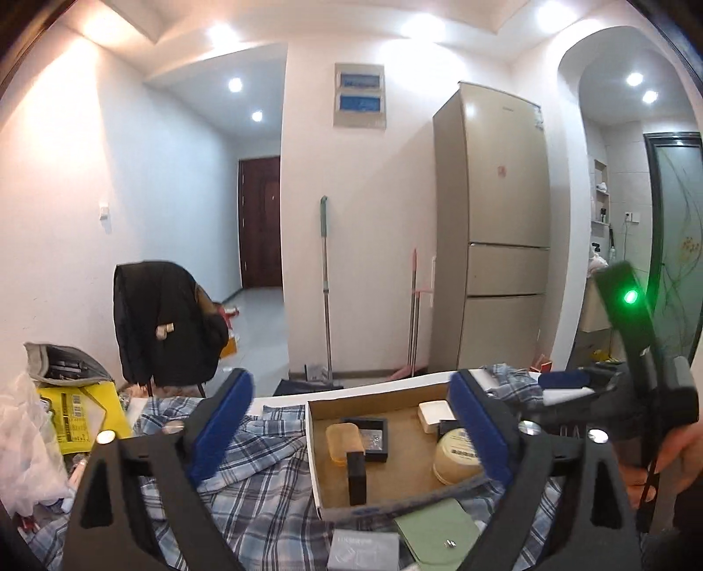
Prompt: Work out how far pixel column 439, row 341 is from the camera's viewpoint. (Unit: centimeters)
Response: The camera is 157.6 cm from pixel column 439, row 341.

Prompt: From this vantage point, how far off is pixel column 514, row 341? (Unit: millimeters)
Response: 1257 mm.

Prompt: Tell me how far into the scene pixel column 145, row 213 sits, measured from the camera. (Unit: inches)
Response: That's 66.2 in.

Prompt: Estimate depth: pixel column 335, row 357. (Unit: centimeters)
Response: Depth: 175.1 cm.

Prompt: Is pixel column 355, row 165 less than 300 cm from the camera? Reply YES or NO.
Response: YES

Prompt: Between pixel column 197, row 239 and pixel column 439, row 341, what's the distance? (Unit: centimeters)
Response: About 272.8 cm.

